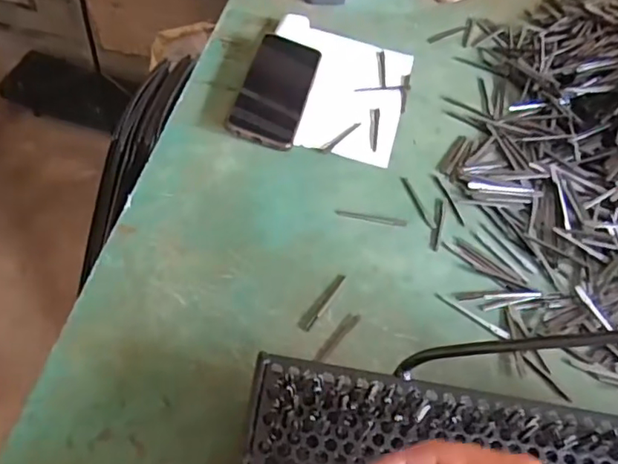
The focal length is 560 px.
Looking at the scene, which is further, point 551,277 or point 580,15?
point 580,15

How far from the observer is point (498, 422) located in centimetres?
37.6

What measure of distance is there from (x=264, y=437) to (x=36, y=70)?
4.261 feet

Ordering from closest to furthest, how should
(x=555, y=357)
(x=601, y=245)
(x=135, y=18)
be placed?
(x=555, y=357)
(x=601, y=245)
(x=135, y=18)

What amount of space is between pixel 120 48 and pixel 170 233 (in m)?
1.040

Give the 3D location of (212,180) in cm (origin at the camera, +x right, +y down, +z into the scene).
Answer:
(-9.7, -5.2, 56.5)

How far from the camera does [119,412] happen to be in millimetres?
411

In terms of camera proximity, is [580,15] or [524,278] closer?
[524,278]

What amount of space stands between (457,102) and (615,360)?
0.339 metres

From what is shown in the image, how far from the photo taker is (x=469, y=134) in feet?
2.133

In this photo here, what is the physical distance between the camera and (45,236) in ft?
3.911

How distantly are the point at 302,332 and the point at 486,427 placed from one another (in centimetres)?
16.3

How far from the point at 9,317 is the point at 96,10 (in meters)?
0.748

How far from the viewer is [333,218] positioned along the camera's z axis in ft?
1.832

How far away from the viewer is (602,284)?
1.788 ft

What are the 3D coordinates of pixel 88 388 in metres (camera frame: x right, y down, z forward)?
(-0.167, 0.118, 0.416)

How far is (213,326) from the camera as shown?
465mm

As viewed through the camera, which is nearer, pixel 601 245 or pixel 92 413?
pixel 92 413

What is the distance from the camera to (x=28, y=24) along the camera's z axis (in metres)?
1.445

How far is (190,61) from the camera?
0.666 meters

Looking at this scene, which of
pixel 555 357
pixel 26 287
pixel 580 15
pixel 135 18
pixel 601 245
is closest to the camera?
pixel 555 357

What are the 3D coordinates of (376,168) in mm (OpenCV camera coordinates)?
(71, -67, 603)

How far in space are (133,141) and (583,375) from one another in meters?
0.471
